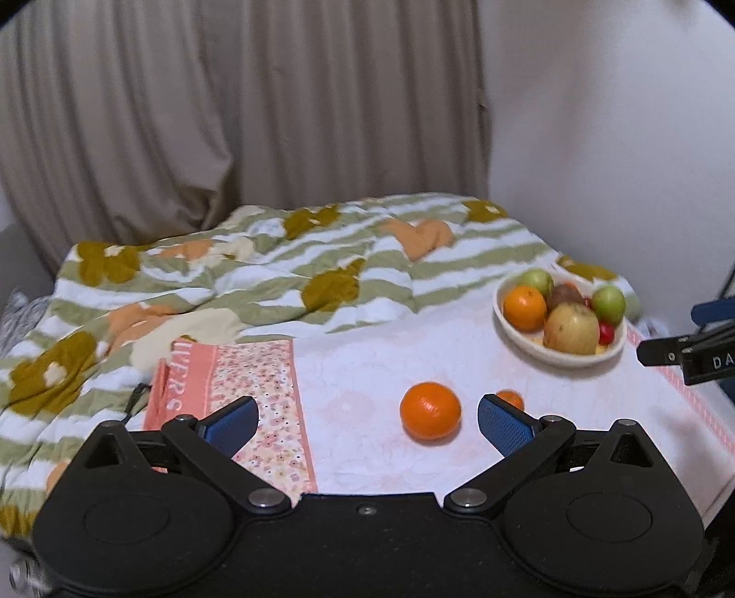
[request] how about the spot at (x=122, y=528), is it farther than 20mm from the camera
[reply] Yes
[request] Find the depth of the spot at (x=428, y=391). (in millimeters) Tell me briefly.
[reply] Roughly 316mm from the viewpoint.
[request] Next, the distance between the spot at (x=428, y=391) and the spot at (x=122, y=528). (in millimeters) Tell me briefly.
[reply] Roughly 294mm.
